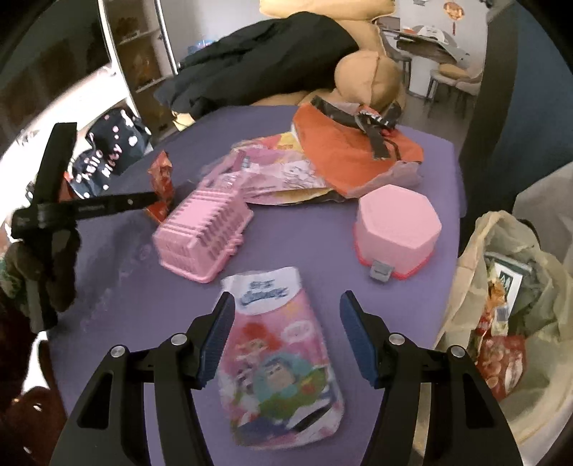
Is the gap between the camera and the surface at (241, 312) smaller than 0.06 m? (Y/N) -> N.
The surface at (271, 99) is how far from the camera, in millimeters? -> I'd estimate 511 mm.
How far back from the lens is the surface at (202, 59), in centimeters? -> Approximately 52.4 cm.
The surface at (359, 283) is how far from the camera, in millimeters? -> Looks like 149 mm.
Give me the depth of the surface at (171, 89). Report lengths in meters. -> Depth: 0.522 m.
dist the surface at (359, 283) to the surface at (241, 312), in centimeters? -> approx 8.3 cm
